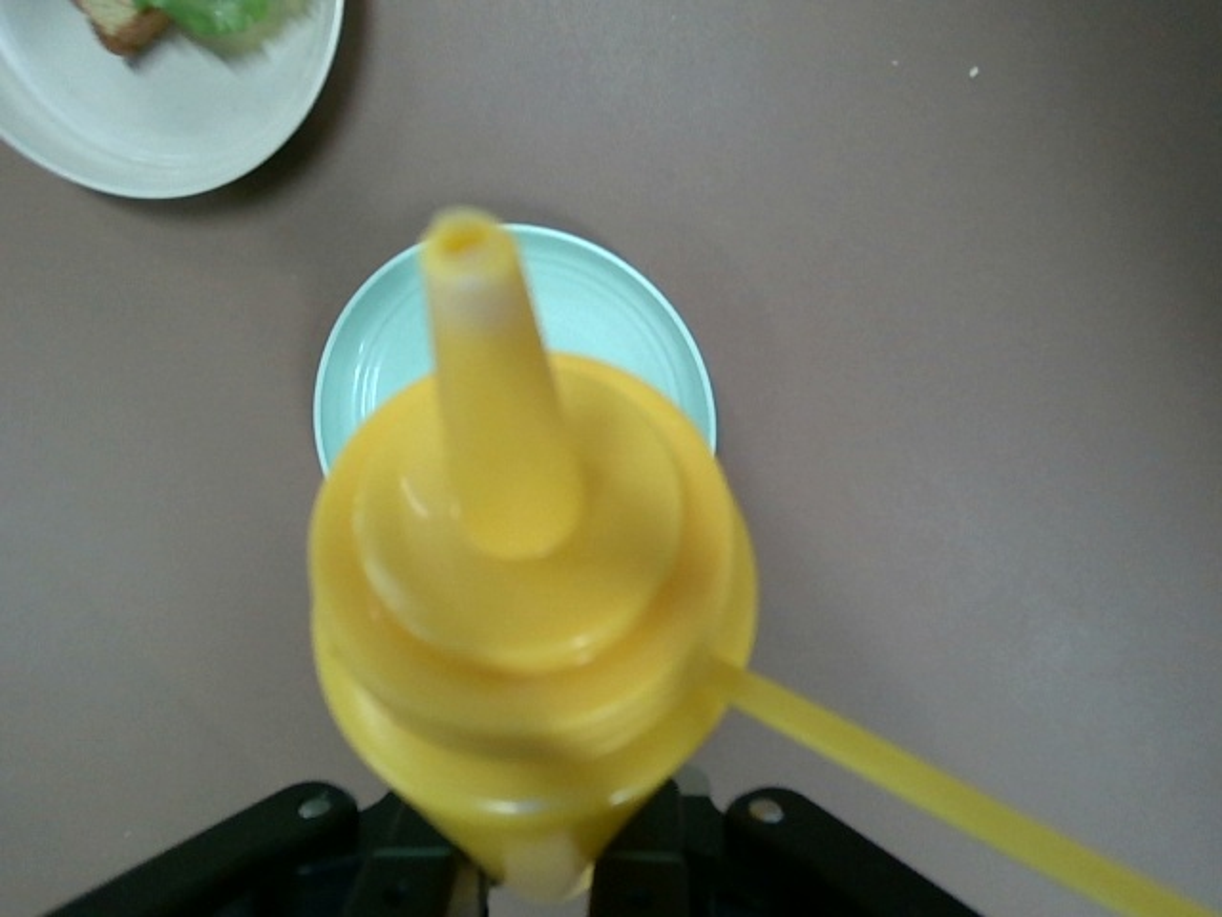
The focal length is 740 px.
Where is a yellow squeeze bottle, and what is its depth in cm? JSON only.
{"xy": [531, 568], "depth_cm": 9.8}
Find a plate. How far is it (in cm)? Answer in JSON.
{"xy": [600, 310], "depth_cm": 36.1}
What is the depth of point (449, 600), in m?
0.096
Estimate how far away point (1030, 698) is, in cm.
41.4
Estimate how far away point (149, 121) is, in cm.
35.1
